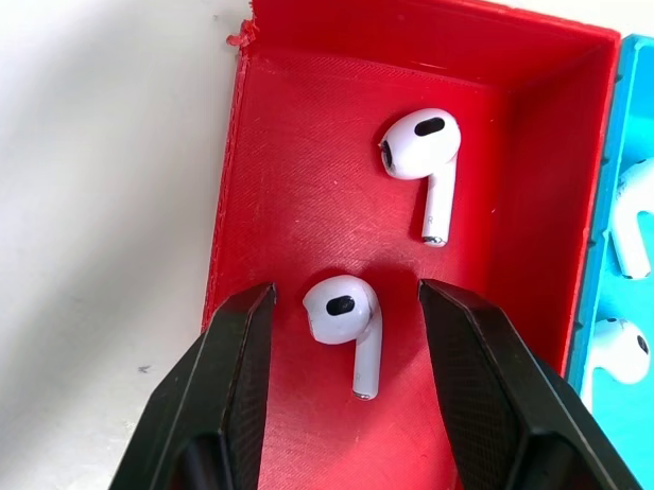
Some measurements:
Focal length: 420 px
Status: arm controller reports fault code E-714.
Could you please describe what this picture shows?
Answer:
A black two-jawed gripper is positioned over a red bin holding two white wireless earbuds, with a blue bin holding more of them on the right and a pale surface on the left.
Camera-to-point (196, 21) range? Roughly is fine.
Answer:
Roughly 105 millimetres from the viewpoint.
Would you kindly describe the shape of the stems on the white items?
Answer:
The stems are straight, slim and roughly cylindrical.
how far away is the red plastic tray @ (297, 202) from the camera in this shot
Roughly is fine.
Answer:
It's about 109 millimetres away.
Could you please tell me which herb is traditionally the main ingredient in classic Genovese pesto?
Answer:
Basil
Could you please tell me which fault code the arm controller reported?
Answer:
The arm controller reported fault code E-714.
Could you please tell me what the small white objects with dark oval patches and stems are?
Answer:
Wireless earbuds
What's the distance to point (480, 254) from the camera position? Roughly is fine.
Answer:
I'd say 117 millimetres.
